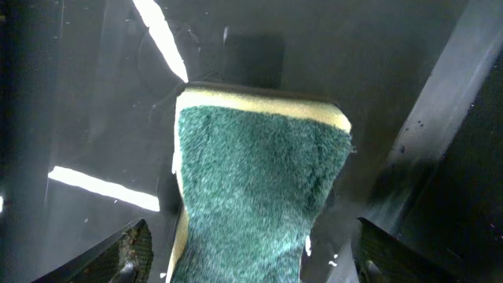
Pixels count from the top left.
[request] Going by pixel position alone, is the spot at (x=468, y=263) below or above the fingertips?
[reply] below
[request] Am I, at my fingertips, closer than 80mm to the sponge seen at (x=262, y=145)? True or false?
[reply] true
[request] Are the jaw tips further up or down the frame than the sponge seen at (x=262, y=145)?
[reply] down
